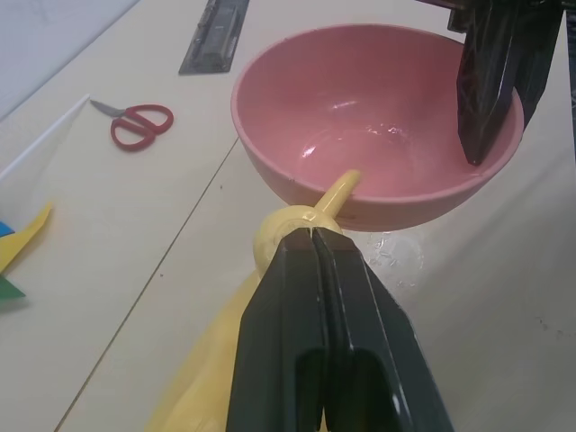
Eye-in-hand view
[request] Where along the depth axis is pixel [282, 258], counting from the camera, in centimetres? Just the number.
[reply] 7
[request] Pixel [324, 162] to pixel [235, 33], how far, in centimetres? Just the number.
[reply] 45
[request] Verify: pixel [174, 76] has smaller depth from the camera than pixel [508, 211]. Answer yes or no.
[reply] No
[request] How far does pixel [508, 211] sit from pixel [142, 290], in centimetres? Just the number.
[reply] 34
